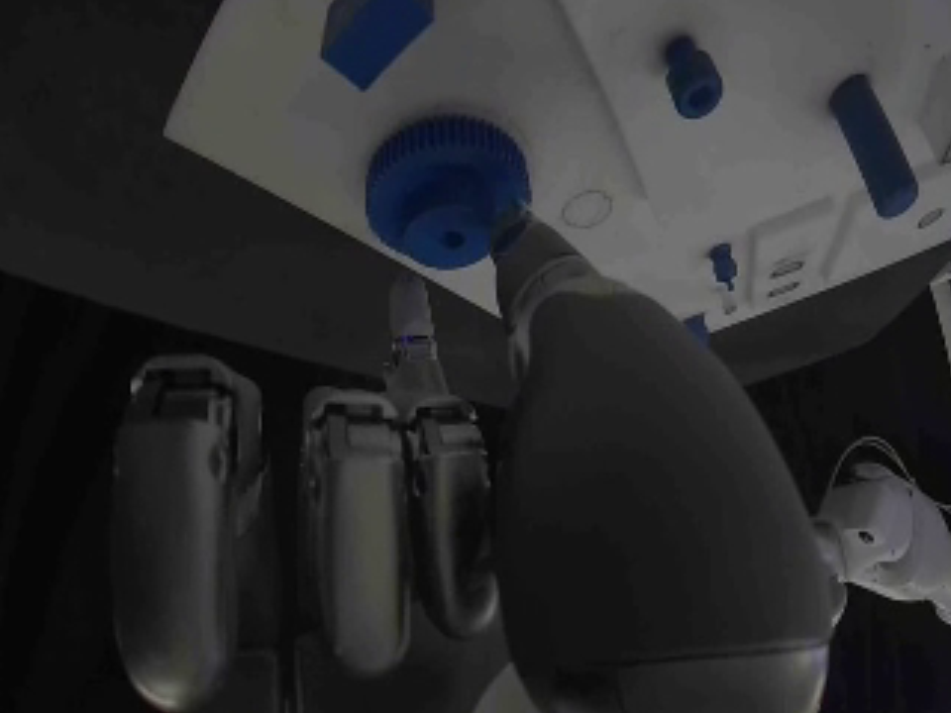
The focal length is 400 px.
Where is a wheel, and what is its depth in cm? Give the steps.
Location: (444, 188)
Edges: (447, 117), (447, 268)
Size in the image = 268 - 117 = 151 px
Real size ≈ 4.7 cm
Distance from the camera = focal length * real size / size in the image = 400 * 4.7 / 151 = 12.5 cm
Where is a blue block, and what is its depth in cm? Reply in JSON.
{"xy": [375, 4], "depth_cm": 6.0}
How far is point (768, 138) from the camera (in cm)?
11.5
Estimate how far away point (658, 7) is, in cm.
7.6
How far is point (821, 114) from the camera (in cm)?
10.3
